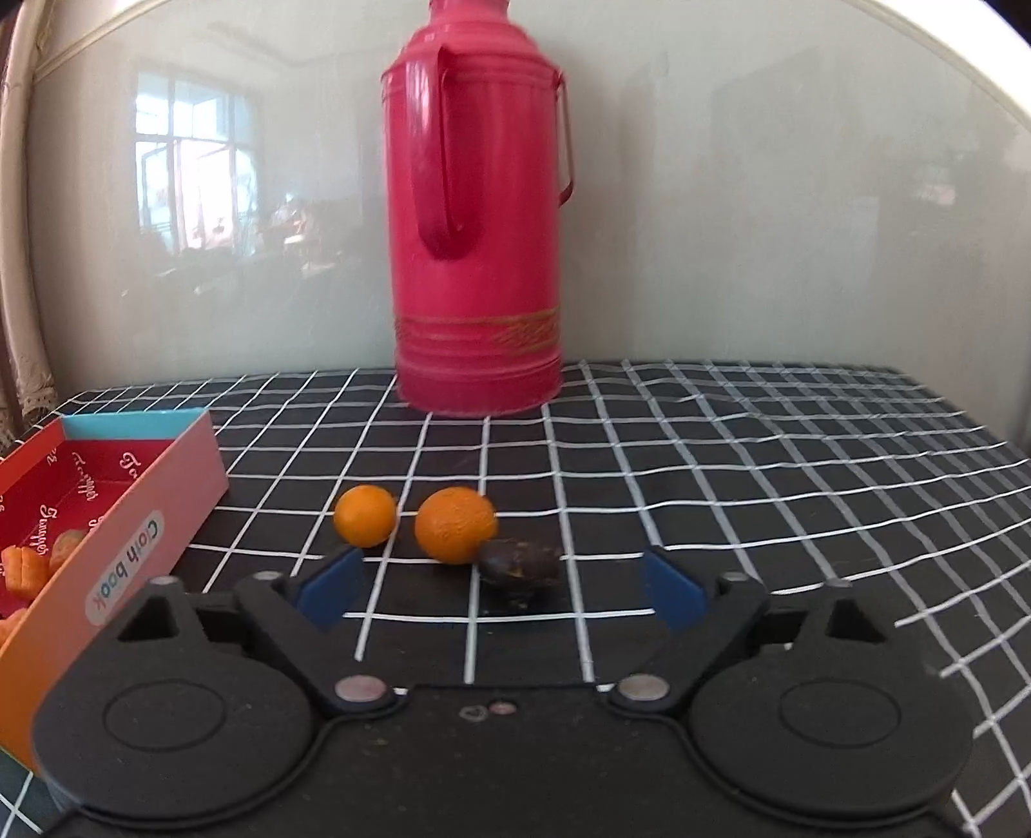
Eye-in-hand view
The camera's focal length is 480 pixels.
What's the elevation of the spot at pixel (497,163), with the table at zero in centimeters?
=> approx. 18.8 centimetres
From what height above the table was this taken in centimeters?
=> approx. 15.9 centimetres
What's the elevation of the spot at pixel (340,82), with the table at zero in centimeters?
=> approx. 30.9 centimetres
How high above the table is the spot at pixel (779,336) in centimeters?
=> approx. 2.7 centimetres
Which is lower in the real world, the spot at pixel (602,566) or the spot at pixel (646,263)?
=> the spot at pixel (602,566)
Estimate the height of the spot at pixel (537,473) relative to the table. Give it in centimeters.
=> approx. 0.0 centimetres
